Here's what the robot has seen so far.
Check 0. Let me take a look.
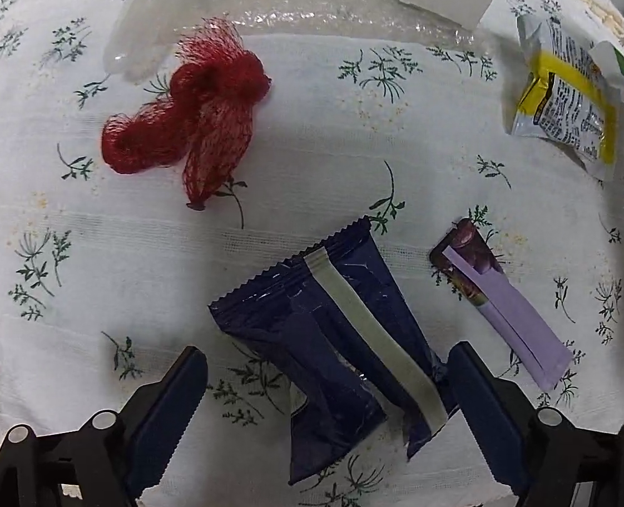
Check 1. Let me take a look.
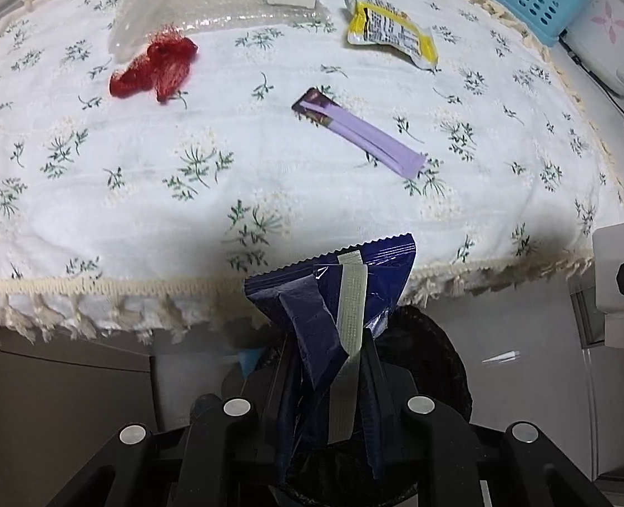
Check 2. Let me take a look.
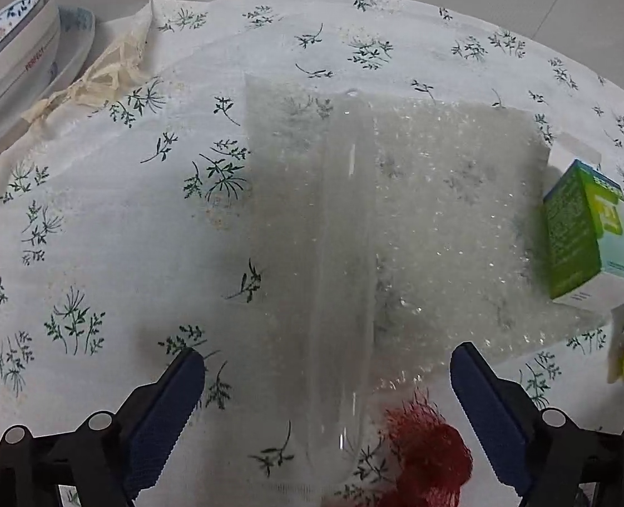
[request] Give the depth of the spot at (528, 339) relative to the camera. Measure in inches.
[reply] 6.6 inches
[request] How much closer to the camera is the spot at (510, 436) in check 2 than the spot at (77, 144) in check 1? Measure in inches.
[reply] 5.4 inches
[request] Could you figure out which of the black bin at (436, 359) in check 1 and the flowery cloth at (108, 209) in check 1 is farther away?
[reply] the black bin
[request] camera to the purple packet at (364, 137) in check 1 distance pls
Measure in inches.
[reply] 9.2 inches
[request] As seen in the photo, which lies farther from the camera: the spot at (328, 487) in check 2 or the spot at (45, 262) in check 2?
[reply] the spot at (45, 262) in check 2
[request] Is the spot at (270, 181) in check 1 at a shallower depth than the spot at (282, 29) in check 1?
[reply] yes
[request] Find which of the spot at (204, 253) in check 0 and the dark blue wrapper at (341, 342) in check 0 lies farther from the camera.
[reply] the spot at (204, 253) in check 0
